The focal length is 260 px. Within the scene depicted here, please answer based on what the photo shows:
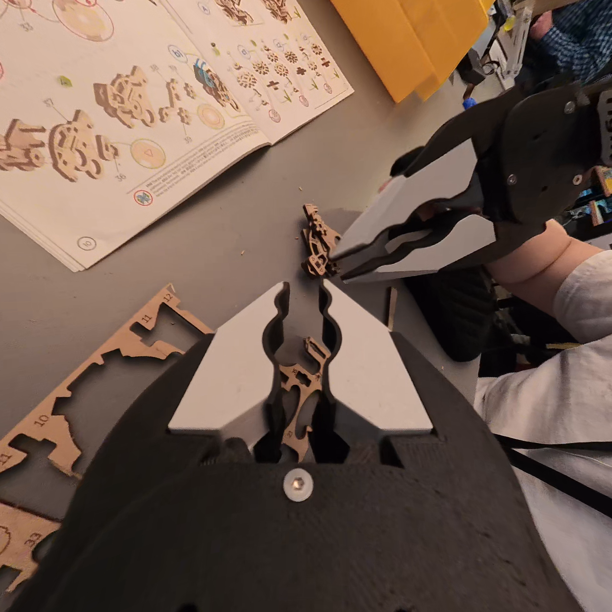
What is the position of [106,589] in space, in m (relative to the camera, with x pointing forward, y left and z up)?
(0.039, 0.030, -0.043)

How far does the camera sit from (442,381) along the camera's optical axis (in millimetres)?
76

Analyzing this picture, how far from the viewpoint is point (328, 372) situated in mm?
79

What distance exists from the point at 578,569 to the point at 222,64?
47.8 cm

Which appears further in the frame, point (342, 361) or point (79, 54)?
point (79, 54)

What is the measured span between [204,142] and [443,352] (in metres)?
0.28

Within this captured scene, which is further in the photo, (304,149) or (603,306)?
(603,306)

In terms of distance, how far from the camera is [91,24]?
0.405 feet

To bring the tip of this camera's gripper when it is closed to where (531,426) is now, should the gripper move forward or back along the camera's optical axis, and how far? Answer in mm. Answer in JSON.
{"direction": "forward", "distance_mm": 135}

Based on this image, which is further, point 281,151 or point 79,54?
point 281,151

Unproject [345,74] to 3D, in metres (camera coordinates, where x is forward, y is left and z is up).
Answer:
(0.271, -0.042, 0.245)

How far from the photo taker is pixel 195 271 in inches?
5.60

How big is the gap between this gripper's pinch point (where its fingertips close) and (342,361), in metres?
0.08

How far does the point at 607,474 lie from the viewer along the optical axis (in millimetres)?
228

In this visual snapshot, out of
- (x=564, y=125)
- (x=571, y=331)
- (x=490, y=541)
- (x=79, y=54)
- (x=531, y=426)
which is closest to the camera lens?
(x=490, y=541)

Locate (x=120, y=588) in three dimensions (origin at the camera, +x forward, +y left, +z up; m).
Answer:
(0.039, 0.028, -0.043)

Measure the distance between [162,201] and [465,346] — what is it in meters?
0.29

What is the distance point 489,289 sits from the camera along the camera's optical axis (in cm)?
37.7

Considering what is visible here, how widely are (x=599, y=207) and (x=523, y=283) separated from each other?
476.0 centimetres

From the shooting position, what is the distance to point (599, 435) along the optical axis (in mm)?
246

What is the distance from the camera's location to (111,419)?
0.358 feet

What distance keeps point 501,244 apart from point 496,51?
49.36 inches

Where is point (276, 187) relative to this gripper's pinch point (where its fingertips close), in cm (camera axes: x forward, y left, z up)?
(3.5, 2.1, 7.3)

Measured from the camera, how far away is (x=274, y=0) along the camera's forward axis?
0.741ft

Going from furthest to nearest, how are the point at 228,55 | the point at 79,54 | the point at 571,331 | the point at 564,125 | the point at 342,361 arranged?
the point at 571,331 > the point at 228,55 > the point at 564,125 > the point at 79,54 > the point at 342,361

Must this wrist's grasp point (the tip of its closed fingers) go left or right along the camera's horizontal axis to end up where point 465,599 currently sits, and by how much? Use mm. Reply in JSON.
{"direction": "right", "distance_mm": 24}

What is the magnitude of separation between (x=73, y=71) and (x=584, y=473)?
0.47 metres
